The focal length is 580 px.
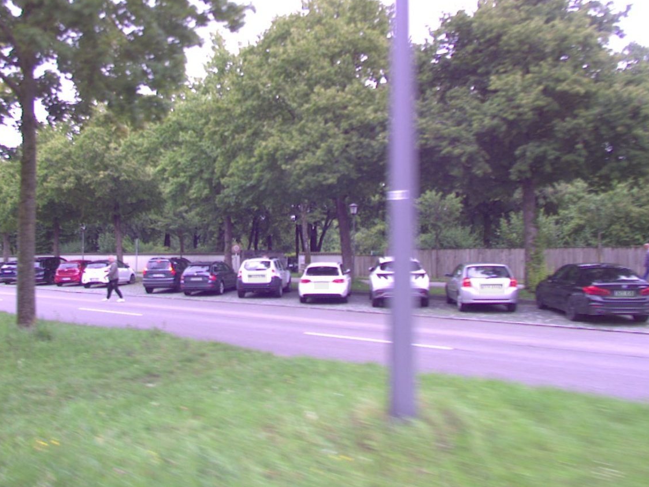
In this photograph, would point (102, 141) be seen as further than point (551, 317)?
Yes

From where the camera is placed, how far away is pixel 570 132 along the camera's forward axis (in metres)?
18.2

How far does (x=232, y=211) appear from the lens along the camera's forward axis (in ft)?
85.7

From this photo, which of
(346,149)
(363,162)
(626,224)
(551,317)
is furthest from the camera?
(626,224)

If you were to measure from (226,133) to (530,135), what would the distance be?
40.2 feet

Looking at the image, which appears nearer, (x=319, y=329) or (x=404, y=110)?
(x=404, y=110)

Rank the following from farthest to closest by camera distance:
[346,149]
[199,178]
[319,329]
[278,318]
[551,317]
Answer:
[199,178], [346,149], [551,317], [278,318], [319,329]

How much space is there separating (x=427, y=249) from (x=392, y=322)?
69.5 ft

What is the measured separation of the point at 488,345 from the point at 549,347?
1.05m

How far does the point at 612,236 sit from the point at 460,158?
14920 millimetres

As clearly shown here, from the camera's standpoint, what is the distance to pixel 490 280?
1738 centimetres

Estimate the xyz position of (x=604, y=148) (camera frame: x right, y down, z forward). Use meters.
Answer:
(8.55, -2.83, 18.39)

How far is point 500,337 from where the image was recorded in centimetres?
1170

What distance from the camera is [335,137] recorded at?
67.3 feet

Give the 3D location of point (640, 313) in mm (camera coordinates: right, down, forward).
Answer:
(7766, 1686, 14873)

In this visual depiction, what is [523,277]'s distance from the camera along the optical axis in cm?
2161

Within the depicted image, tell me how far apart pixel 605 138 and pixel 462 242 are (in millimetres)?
16578

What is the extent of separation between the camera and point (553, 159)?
18.5 m

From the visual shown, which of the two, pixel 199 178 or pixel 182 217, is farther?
pixel 182 217

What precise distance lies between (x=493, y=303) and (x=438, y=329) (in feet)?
18.2

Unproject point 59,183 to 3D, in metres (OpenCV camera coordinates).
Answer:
(-15.75, -3.45, 33.23)

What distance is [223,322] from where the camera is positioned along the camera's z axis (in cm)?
1385

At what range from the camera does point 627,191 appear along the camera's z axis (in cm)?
2729
